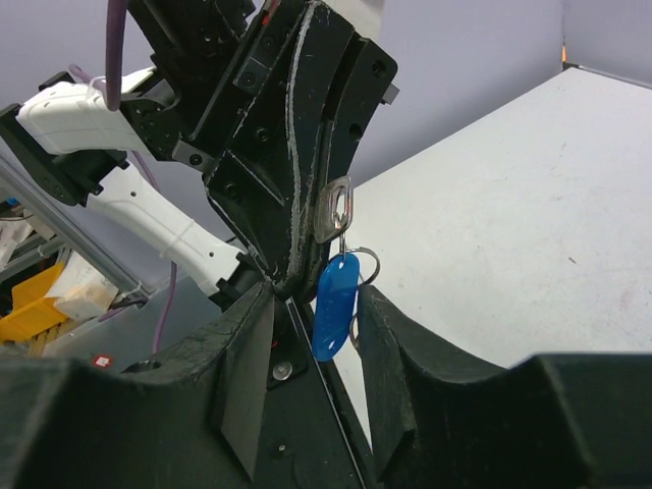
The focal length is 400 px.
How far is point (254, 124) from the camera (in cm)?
18.1
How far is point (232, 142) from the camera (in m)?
0.181
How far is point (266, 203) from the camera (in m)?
0.171
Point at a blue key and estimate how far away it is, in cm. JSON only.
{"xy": [338, 282], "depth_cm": 14.1}
